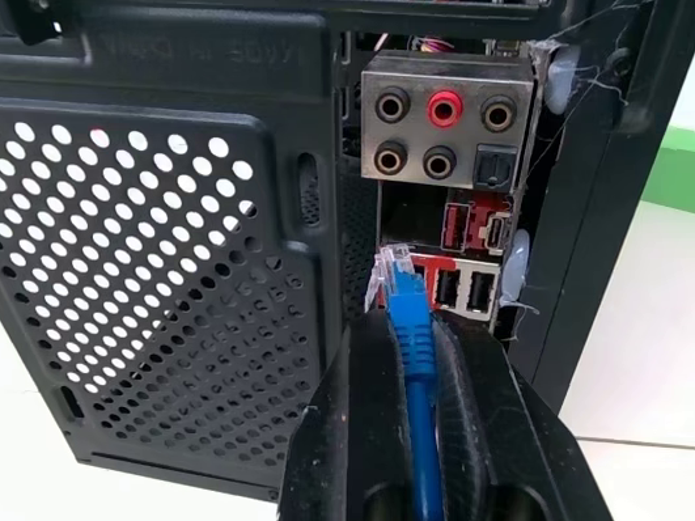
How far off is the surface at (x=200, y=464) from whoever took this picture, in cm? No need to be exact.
roughly 20cm
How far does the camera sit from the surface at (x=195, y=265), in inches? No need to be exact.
roughly 6in
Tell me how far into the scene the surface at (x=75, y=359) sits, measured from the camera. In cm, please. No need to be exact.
roughly 19cm
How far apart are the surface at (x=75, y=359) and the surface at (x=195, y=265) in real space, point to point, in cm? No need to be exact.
roughly 7cm
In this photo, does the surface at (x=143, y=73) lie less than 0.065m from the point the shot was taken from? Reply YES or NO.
NO
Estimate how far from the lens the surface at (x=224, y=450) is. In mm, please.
roughly 197mm
